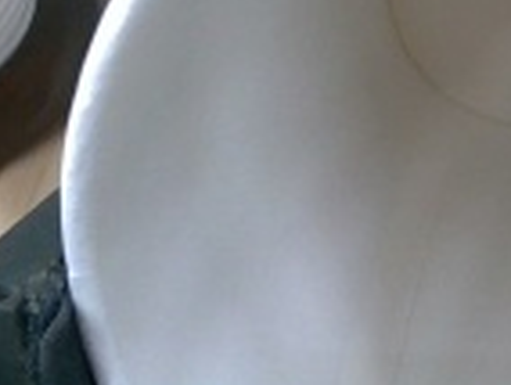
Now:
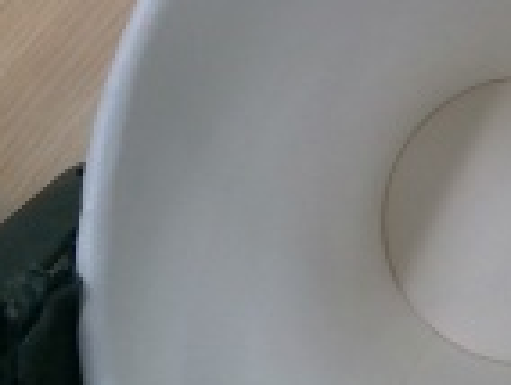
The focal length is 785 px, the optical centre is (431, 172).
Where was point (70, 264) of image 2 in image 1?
on the gripper
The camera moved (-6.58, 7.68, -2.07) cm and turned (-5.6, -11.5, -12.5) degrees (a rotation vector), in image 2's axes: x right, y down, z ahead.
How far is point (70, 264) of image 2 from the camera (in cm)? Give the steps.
In image 1: it moves with the camera, so can't triangulate
Depth ~ 6.8 cm
